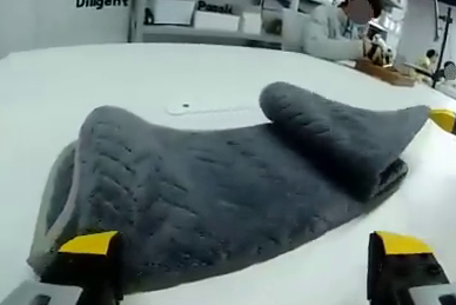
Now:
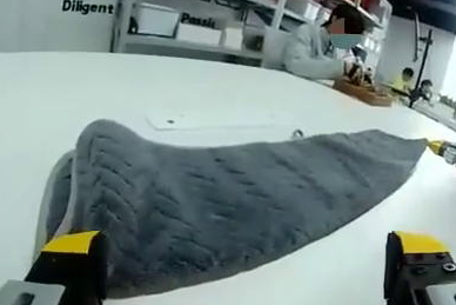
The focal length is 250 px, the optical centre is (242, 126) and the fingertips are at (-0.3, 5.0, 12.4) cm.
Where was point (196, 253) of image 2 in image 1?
[202, 245]
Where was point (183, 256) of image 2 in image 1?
[187, 248]
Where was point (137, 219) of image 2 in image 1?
[137, 208]
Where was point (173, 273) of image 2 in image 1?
[175, 268]
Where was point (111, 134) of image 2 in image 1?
[111, 120]
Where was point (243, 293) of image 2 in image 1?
[254, 288]
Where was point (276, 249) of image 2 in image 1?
[293, 238]
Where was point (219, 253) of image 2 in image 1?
[227, 244]
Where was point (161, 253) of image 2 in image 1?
[162, 246]
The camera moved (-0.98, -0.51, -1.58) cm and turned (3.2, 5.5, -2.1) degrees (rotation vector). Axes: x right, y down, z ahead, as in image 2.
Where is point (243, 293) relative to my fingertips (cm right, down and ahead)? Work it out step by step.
In image 1: (254, 288)
Lens distortion: noticeable, but triangulation still works here
Without the rotation = (254, 288) rotated by (-3.2, -5.5, 2.1) degrees = (224, 309)
Shift in x = 224 − 243 = -19 px
Pixels from centre = 224 − 242 = -18 px
Depth = (focal length × move right − pixels from centre × move ahead) ÷ shift = (250 × (-0.98) − (-18) × (-1.58)) ÷ (-19) = (-245 − 28.44) ÷ (-19) = -273.44 ÷ (-19) = 14.4 cm
Right of the camera ≈ 0.1 cm
Down from the camera ≈ 11.5 cm
Offset = (right, down, depth) − fingertips = (0.1, 11.5, 14.4) − (-0.3, 5.0, 12.4) = (0.4, 6.5, 2.0) cm
Would the fingertips close on that exact spot? no
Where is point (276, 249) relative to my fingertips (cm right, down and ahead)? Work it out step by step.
In image 1: (293, 238)
Lens distortion: noticeable, but triangulation still works here
Without the rotation = (293, 238) rotated by (-3.2, -5.5, 2.1) degrees = (265, 255)
Shift in x = 265 − 276 = -11 px
Pixels from centre = 265 − 242 = 23 px
Depth = (focal length × move right − pixels from centre × move ahead) ÷ shift = (250 × (-0.98) − 23 × (-1.58)) ÷ (-11) = (-245 − (-36.34)) ÷ (-11) = -208.66 ÷ (-11) = 19.0 cm
Right of the camera ≈ 2.9 cm
Down from the camera ≈ 10.2 cm
Offset = (right, down, depth) − fingertips = (2.9, 10.2, 19.0) − (-0.3, 5.0, 12.4) = (3.2, 5.2, 6.6) cm
Would the fingertips close on that exact spot? no
